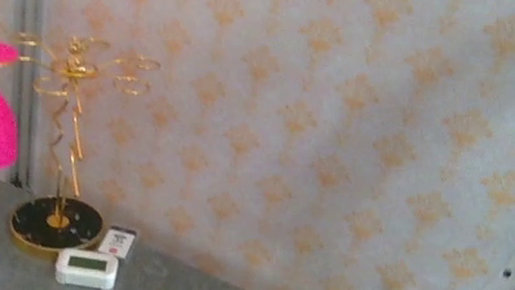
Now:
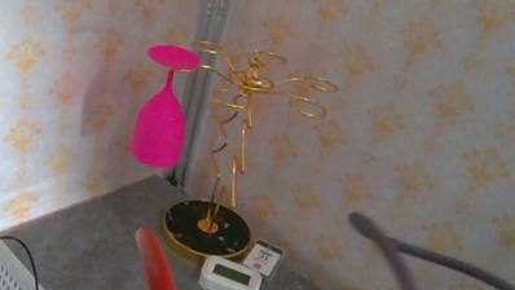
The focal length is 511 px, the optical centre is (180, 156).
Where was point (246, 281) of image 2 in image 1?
[102, 267]
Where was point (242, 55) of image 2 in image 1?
[64, 44]
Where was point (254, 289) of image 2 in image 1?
[111, 273]
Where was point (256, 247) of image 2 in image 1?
[110, 233]
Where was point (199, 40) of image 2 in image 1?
[17, 33]
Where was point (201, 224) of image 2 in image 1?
[50, 220]
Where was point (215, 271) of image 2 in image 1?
[70, 263]
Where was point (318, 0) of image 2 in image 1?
out of view
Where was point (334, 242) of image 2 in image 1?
[183, 213]
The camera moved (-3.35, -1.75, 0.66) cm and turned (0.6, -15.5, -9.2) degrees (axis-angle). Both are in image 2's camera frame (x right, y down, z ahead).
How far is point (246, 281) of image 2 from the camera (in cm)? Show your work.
Same point in image 1: (102, 267)
Lens distortion: small
Without the rotation = (102, 267) rotated by (-0.6, 15.5, 9.2) degrees = (223, 269)
Disparity in x = 223 - 246 = -23 px
Pixels from centre = 223 - 180 = 43 px
Depth = (focal length * move right - pixels from centre * move ahead) / disparity = (511 * (-3.35) - 43 * 0.66) / (-23) = (-1711.85 - 28.38) / (-23) = -1740.23 / (-23) = 75.7 cm
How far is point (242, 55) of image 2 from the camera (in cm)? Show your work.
Same point in image 1: (64, 44)
Lens distortion: small
Without the rotation = (64, 44) rotated by (-0.6, 15.5, 9.2) degrees = (222, 46)
Disparity in x = 222 - 242 = -20 px
Pixels from centre = 222 - 180 = 42 px
Depth = (focal length * move right - pixels from centre * move ahead) / disparity = (511 * (-3.35) - 42 * 0.66) / (-20) = (-1711.85 - 27.72) / (-20) = -1739.57 / (-20) = 87.0 cm
